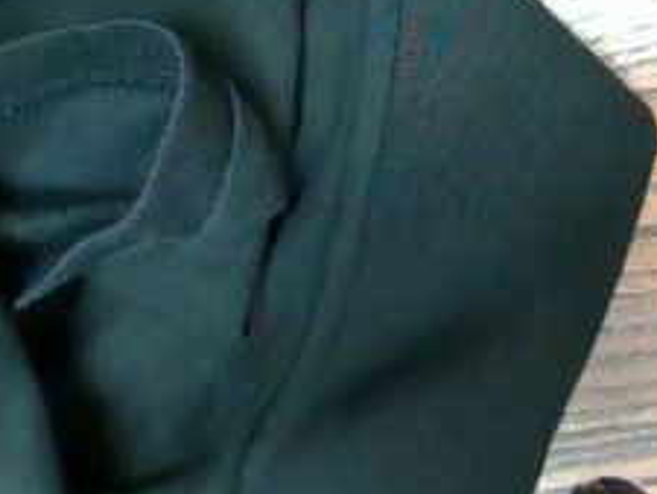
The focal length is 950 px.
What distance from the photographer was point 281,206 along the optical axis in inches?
7.76

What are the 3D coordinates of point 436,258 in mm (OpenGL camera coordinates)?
(22, -2, -201)

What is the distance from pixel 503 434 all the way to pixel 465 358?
19 mm

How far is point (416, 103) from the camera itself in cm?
19.6

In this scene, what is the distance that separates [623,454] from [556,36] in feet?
0.302

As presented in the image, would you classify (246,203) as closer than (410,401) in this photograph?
Yes

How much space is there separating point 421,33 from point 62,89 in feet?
0.246

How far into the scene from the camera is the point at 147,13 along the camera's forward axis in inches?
7.57

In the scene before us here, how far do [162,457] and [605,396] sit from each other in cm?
9.9

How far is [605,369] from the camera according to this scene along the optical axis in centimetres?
21.5

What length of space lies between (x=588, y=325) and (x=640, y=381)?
0.019 metres

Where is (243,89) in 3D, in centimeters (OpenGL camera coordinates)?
(-1.8, 3.3, -19.6)

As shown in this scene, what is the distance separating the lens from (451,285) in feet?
0.664

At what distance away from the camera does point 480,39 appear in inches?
7.62

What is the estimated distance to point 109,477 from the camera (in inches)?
8.63

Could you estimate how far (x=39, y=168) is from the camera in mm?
196

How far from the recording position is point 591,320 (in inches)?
8.09

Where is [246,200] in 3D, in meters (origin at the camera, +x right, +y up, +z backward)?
(-0.017, 0.009, -0.188)

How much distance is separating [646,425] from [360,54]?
101 millimetres
